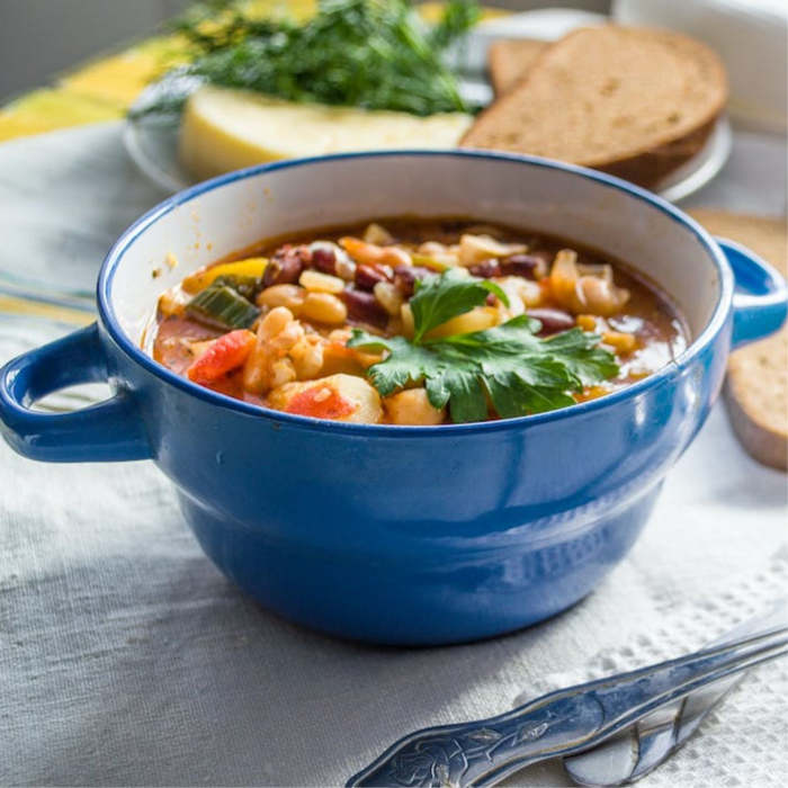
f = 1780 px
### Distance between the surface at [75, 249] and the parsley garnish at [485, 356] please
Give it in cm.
Somewhere around 20 centimetres.

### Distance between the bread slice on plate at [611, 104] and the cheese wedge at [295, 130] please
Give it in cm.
Somewhere around 12 centimetres.

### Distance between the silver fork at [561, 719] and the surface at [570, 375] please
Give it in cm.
Somewhere around 8 centimetres.

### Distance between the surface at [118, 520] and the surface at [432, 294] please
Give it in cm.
Somewhere around 10 centimetres.

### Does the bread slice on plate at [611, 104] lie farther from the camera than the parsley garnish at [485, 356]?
yep

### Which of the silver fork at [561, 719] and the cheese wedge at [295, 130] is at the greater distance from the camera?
The cheese wedge is the farther one.

